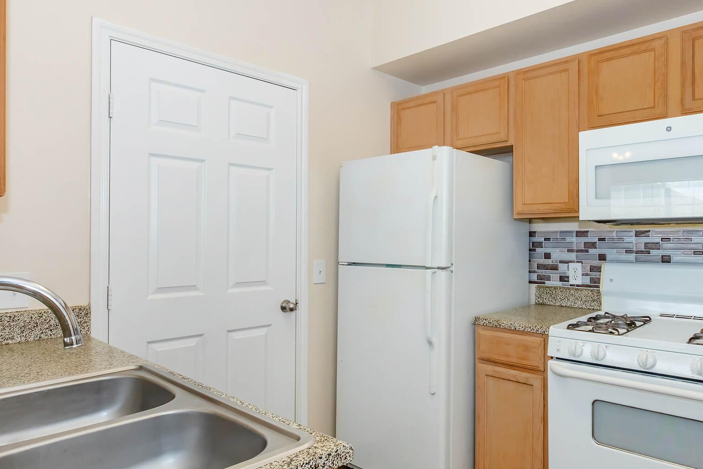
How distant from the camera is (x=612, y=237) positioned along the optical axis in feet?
7.78

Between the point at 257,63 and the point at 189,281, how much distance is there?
1070mm

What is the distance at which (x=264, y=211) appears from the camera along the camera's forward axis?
8.21 ft

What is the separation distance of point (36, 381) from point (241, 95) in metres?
1.51

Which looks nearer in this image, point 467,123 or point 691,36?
point 691,36

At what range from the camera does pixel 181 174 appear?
7.37ft

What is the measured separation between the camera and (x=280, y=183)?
2565 mm

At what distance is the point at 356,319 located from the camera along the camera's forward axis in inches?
104

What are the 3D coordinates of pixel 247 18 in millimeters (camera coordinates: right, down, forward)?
(-470, -1016, 2506)

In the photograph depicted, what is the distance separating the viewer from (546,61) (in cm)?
250

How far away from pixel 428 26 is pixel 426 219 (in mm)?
1118

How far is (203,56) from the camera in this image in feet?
7.61

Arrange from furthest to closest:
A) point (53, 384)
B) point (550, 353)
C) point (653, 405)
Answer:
1. point (550, 353)
2. point (653, 405)
3. point (53, 384)

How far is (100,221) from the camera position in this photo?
2049 mm

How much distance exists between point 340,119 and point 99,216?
1.31 metres

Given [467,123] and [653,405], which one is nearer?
[653,405]

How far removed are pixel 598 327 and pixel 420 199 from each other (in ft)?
3.09

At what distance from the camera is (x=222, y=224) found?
7.74ft

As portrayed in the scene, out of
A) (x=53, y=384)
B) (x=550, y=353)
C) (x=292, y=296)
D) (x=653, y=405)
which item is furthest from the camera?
(x=292, y=296)

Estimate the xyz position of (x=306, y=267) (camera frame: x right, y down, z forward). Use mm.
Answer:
(-215, 166, 2651)

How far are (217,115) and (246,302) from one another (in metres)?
0.84

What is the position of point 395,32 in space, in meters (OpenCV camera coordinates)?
(0.26, -1.14, 2.89)

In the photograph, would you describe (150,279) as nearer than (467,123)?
Yes
